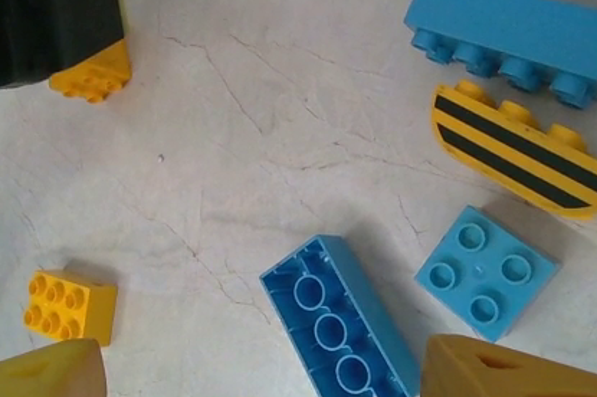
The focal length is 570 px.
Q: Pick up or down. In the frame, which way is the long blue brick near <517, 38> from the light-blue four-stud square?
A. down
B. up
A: B. up
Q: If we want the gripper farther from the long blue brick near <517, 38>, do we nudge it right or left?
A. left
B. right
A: A. left
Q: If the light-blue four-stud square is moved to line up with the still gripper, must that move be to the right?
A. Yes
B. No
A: B. No
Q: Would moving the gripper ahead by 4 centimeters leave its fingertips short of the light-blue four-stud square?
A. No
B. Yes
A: B. Yes
